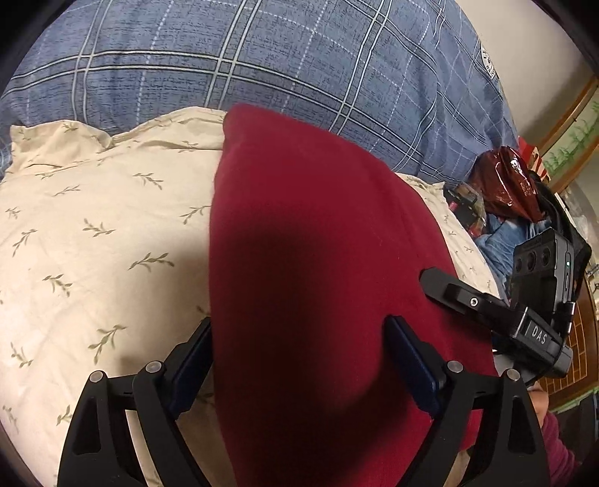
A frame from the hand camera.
[INFO] point-to-point distance the surface at (296, 235)–the surface at (286, 93) (cm): 20.1
[INFO] camera-nearest of the surface at (189, 385) and the surface at (383, 306): surface at (189, 385)
[INFO] camera range to the surface at (286, 93) (cm): 21.5
[INFO] farther one between the surface at (190, 112) and the surface at (296, 235): surface at (190, 112)
[INFO] the surface at (383, 306) ↔ the surface at (416, 163) distance (cm): 37.1
[INFO] true distance the surface at (190, 112) to the surface at (195, 394) (cm): 22.9
